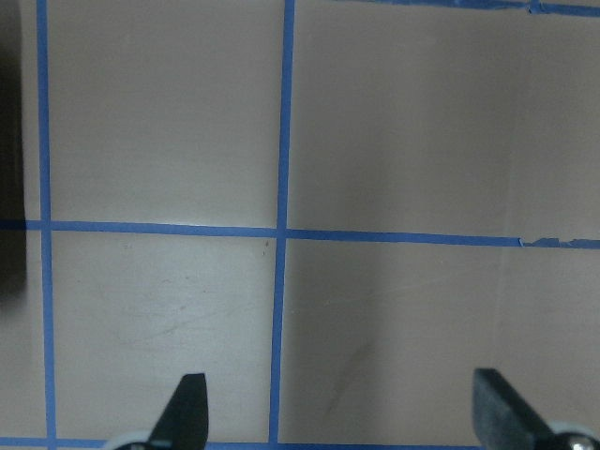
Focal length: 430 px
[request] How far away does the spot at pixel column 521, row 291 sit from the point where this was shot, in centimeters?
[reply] 47 centimeters
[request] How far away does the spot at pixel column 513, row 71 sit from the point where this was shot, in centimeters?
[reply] 44 centimeters
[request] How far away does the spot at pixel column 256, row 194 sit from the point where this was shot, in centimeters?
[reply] 45 centimeters
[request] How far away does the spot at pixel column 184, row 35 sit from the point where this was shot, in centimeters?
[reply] 42 centimeters
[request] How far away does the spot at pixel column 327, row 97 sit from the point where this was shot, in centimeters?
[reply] 44 centimeters
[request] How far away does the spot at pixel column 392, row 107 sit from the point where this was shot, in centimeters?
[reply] 44 centimeters
